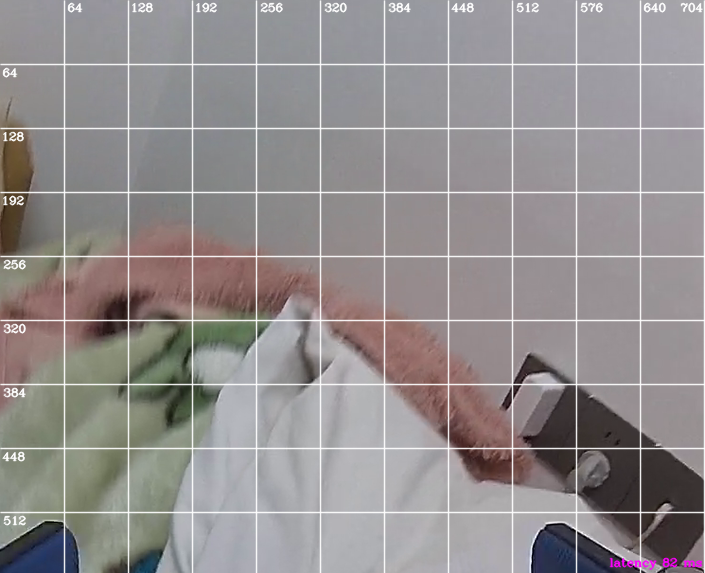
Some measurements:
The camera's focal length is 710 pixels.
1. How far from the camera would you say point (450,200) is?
Approximately 850 mm
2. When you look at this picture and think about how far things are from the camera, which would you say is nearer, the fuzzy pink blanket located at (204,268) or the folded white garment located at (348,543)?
The folded white garment
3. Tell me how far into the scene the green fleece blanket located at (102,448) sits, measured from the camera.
Approximately 436 mm
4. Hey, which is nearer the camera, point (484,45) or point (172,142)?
Point (484,45)
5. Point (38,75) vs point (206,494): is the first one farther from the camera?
Yep
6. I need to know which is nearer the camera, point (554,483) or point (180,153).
Point (554,483)
